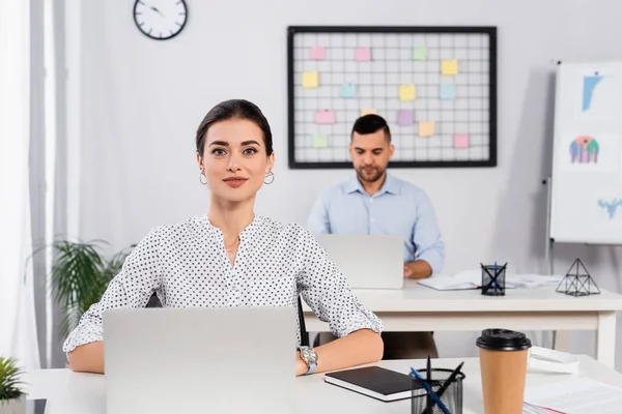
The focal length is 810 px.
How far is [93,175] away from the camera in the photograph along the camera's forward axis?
4.01 metres

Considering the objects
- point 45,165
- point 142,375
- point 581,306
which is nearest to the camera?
point 142,375

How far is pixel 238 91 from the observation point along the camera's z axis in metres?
4.10

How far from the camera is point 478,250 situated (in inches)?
167

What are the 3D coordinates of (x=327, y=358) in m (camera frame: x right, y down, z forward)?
(0.03, 0.31, 1.65)

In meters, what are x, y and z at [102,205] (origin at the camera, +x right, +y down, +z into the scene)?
(-1.05, -0.01, 4.04)

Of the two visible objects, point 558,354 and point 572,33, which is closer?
point 558,354

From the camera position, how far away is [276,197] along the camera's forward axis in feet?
13.6

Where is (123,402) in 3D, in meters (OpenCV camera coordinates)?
(-0.30, 0.31, 1.28)

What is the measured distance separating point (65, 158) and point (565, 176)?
2466 mm

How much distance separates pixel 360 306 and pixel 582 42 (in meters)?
2.94

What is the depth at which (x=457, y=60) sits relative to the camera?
13.7 ft

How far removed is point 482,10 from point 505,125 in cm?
61

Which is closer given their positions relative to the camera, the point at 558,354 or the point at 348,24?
the point at 558,354

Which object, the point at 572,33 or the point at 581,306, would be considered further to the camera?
the point at 572,33

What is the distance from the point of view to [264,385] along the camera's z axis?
4.17 ft

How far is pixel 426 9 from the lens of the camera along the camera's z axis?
13.6 feet

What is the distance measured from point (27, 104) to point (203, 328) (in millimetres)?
2432

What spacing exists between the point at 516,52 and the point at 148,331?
11.1 feet

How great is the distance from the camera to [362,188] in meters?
3.81

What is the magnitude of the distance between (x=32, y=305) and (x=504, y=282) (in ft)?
6.84

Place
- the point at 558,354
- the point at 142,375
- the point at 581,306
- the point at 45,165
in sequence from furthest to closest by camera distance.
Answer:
the point at 45,165 > the point at 581,306 > the point at 558,354 > the point at 142,375

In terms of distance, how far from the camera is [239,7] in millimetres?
4078
